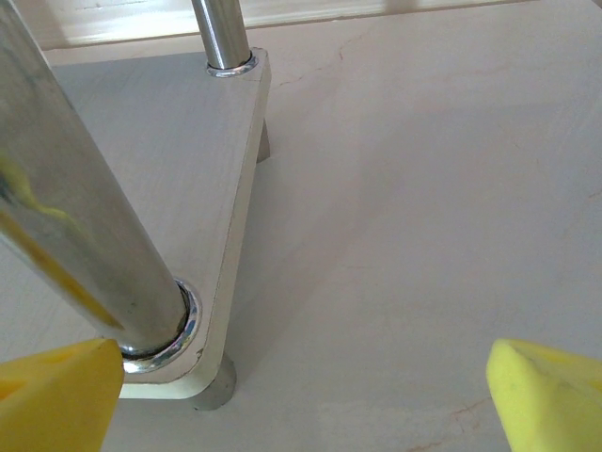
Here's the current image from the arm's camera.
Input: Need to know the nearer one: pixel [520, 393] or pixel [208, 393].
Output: Pixel [520, 393].
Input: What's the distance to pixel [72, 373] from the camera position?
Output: 7.7 cm.
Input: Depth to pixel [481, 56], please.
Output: 31.1 cm.
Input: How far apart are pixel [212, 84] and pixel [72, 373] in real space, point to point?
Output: 16.5 cm.
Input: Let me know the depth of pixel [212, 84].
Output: 20.1 cm.
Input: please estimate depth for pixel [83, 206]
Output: 7.0 cm.
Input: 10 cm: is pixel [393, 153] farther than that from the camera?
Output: Yes.
